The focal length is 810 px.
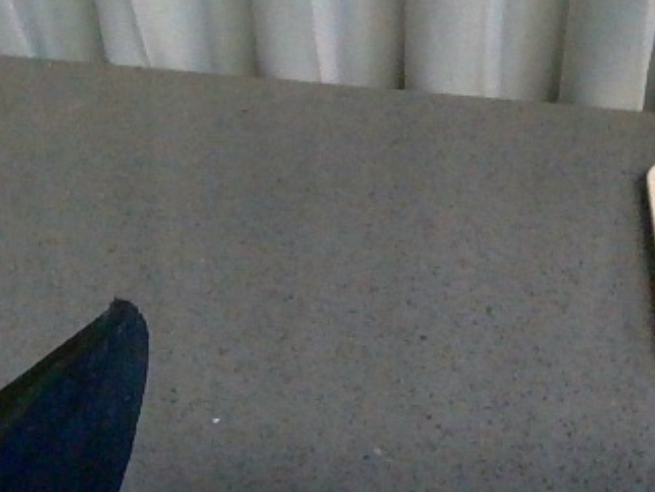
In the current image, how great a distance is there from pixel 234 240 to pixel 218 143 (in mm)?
136

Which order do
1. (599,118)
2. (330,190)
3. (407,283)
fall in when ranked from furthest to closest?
(599,118) > (330,190) > (407,283)

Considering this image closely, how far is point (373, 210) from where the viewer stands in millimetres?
549

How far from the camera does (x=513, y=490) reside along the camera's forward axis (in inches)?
14.41

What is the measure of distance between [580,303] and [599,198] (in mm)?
119

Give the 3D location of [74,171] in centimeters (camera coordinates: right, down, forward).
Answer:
(-18.1, -5.5, 59.9)

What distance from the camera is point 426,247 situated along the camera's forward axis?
0.515 meters

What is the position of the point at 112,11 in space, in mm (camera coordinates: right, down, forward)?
(-185, -204, 702)

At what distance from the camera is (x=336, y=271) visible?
0.496 metres

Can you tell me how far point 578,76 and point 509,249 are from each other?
22.7 centimetres

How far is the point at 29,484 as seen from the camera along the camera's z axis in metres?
0.079

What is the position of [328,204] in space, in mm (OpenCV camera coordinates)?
(1, -29, 558)

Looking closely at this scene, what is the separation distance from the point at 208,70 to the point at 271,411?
425mm

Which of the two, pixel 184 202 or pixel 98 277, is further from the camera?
pixel 184 202

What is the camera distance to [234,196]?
1.863 ft

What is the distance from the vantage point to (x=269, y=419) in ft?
1.327

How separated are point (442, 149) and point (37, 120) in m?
0.327

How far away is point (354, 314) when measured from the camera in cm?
46.4

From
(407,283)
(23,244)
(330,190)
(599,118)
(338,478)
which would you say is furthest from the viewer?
(599,118)

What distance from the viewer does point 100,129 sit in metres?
0.657

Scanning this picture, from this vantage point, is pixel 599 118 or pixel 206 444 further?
pixel 599 118

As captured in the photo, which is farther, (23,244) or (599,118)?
(599,118)

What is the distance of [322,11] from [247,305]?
30.0cm
